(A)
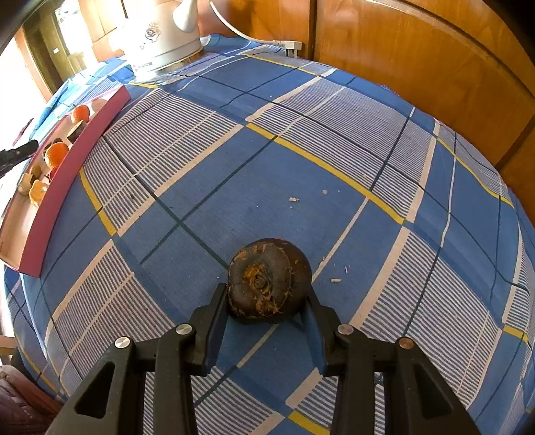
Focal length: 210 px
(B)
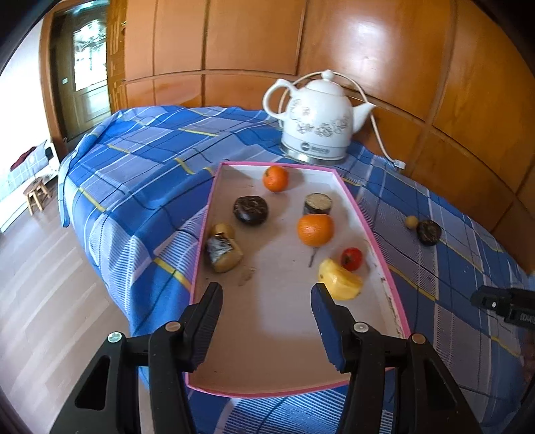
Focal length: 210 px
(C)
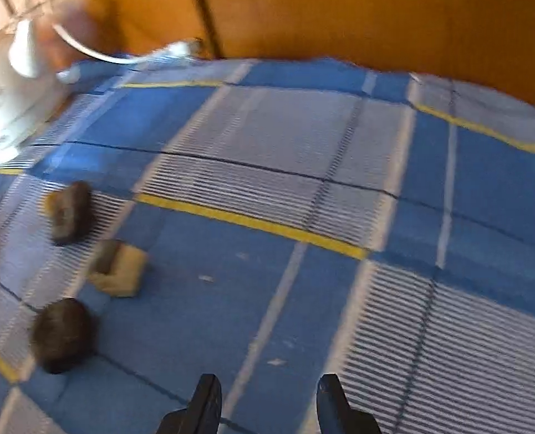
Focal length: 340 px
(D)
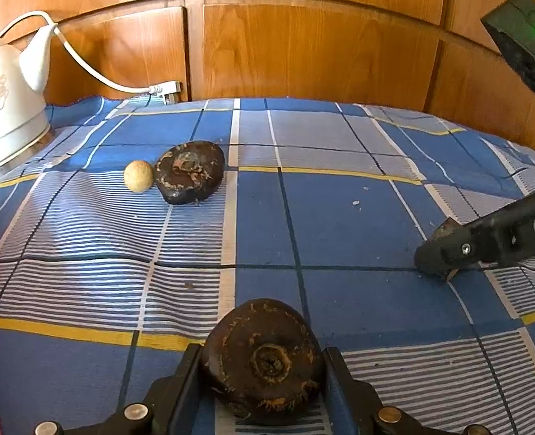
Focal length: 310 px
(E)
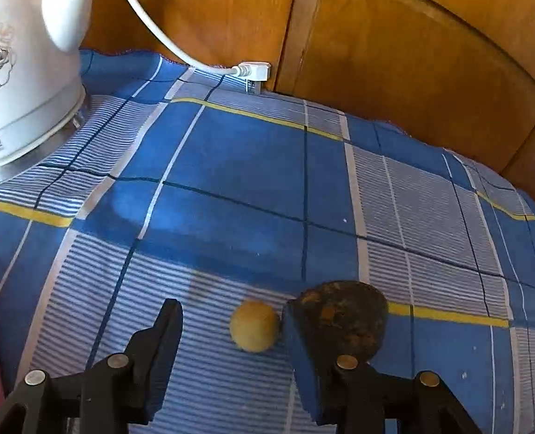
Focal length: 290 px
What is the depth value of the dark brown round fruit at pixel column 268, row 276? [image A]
roughly 100 mm
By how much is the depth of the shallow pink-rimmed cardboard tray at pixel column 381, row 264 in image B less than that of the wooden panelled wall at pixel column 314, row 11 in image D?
177 mm
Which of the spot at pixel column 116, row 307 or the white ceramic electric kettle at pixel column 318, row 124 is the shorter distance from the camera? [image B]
the white ceramic electric kettle at pixel column 318, row 124
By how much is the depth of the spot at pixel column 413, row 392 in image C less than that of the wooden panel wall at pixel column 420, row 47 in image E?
114 mm
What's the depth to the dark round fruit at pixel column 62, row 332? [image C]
roughly 152 mm
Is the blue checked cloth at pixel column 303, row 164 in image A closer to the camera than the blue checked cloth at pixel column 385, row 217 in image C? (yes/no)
yes
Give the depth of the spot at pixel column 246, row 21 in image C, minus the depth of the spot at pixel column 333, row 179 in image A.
190 mm
